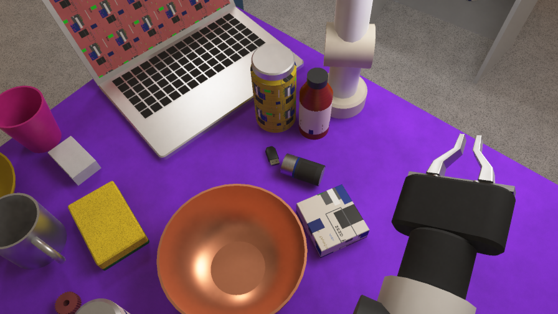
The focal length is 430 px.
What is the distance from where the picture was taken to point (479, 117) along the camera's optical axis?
4.935 feet

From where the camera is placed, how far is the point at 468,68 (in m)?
1.625

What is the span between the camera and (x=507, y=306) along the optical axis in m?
0.563

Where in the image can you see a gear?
[65, 300]

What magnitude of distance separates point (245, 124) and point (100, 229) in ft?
0.905

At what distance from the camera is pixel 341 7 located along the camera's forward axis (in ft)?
1.899

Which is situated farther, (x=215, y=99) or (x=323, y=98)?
(x=215, y=99)

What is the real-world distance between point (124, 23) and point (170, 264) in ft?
1.450

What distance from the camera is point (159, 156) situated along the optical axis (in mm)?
686

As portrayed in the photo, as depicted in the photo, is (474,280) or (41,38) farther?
(41,38)

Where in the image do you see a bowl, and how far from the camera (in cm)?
(231,252), 60.6 cm

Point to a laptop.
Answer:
[166, 61]

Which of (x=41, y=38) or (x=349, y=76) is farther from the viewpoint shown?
(x=41, y=38)

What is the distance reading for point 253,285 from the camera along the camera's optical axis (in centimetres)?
58.1

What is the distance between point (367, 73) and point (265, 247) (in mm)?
1164

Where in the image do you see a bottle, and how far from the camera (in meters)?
(315, 104), 0.633 meters

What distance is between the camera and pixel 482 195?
35.5 centimetres

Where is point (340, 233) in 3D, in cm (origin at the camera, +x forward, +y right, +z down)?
(59.2, 8.5, 10.4)

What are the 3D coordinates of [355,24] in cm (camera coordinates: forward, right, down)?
(58.9, 10.4, -18.0)

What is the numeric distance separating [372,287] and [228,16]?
0.571 meters

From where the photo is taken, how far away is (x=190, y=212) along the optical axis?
23.03 inches
